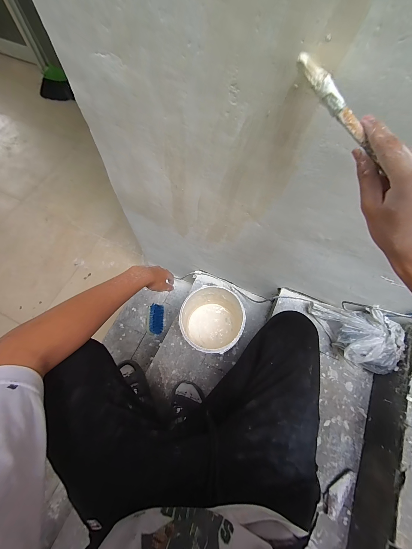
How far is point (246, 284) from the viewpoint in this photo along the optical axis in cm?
81.2

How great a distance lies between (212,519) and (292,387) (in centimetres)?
24.3

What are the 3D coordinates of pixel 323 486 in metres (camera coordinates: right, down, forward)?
(0.274, 0.496, 0.532)

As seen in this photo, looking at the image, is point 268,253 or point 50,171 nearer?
point 268,253

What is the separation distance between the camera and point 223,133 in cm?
36.9

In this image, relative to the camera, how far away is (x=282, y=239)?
1.719 ft

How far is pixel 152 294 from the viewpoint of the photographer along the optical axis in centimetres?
105.6

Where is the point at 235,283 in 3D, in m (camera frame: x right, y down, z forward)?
(0.108, 0.034, 0.840)

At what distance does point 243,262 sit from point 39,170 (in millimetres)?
1850

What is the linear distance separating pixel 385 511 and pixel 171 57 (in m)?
0.877

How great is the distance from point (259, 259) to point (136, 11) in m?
0.523

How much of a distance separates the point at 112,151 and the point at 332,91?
0.469m

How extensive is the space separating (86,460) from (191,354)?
1.544 ft

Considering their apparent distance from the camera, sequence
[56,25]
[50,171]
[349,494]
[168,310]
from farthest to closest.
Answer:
1. [50,171]
2. [168,310]
3. [349,494]
4. [56,25]

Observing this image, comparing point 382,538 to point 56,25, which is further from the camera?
point 382,538

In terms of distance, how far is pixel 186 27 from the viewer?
276 millimetres

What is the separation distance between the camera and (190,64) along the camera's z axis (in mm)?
308

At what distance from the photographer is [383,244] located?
0.797 feet

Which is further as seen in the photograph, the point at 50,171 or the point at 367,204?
the point at 50,171

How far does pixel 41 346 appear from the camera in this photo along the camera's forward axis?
0.268 meters

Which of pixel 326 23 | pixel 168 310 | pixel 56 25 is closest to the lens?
pixel 326 23

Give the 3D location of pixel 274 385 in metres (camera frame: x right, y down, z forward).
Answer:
(0.138, 0.226, 0.462)

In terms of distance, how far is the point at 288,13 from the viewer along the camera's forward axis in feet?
0.754
